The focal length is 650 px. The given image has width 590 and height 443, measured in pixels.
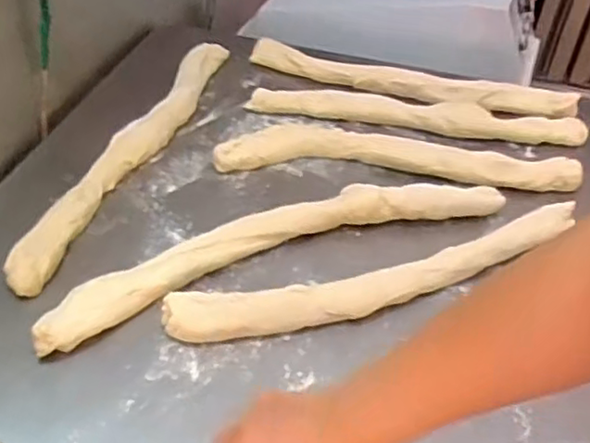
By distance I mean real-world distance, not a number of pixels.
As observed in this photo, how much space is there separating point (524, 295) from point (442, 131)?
0.592 m

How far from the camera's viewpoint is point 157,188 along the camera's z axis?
0.849 m

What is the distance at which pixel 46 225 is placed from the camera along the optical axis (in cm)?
73.2

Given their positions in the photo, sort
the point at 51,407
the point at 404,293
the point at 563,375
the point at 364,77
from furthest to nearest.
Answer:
the point at 364,77 > the point at 404,293 > the point at 51,407 > the point at 563,375

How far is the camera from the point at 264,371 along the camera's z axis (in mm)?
648

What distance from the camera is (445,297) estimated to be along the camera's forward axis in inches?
28.51

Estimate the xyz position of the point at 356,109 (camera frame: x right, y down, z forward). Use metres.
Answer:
(0.091, -0.167, 0.977)

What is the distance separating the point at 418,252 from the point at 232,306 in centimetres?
25.2

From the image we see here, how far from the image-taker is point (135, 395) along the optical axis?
62.2cm

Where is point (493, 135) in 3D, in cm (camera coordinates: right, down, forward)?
(28.6, -12.4, 95.2)

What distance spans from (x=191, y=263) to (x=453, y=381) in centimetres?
37.3

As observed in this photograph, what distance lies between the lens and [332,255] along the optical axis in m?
0.776

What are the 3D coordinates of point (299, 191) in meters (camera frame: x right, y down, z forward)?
(0.006, -0.041, 0.878)

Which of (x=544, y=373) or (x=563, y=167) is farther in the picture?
(x=563, y=167)

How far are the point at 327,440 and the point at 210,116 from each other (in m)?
0.632

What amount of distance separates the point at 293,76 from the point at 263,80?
1.93 inches

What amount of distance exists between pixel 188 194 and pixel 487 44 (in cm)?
70.2

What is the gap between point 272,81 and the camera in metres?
1.072

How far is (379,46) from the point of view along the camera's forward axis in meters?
1.309

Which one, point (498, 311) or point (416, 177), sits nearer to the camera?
point (498, 311)

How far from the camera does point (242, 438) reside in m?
0.474

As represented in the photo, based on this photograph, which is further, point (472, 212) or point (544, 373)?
point (472, 212)

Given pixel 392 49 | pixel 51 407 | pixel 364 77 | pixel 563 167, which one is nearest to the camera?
pixel 51 407
